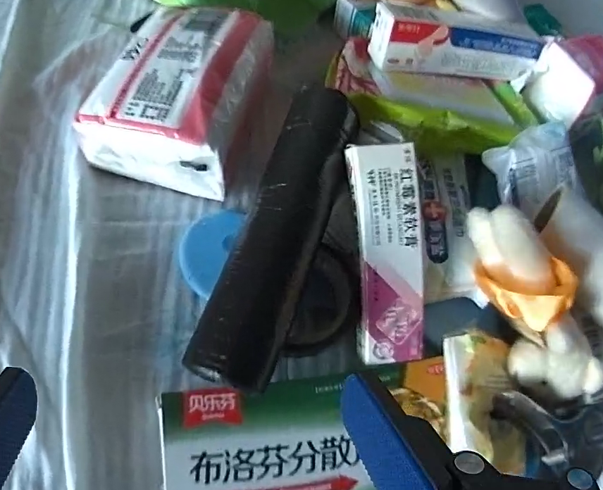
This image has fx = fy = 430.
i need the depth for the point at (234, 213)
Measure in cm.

about 22.7cm

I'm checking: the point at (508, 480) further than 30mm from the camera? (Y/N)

Y

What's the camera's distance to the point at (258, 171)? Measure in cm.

about 25.2cm

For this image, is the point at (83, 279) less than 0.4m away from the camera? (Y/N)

Y

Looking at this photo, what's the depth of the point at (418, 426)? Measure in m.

about 0.092m

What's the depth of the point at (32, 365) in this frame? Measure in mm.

about 179mm

